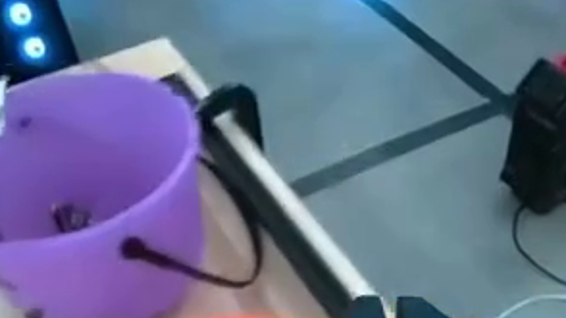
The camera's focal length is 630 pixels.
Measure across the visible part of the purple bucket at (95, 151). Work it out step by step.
Actual span ≈ 17.1 cm
Opposite edges: (3, 287), (173, 93)
Span in the image = √((173 − 3)² + (287 − 93)²) = 258 px
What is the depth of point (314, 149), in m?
1.880
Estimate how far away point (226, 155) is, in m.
0.582
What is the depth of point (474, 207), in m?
1.706
